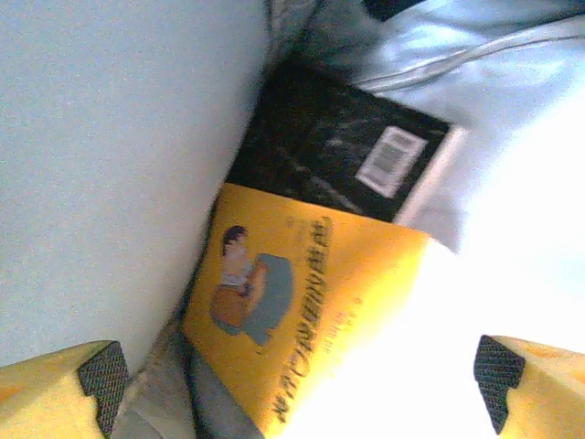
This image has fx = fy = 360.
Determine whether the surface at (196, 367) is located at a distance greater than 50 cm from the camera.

No.

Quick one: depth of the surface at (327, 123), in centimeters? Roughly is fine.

24 cm.

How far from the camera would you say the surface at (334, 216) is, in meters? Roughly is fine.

0.21 m.

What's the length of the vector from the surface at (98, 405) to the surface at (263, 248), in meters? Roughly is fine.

0.17 m.

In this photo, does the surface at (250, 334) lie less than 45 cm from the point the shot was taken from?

Yes.

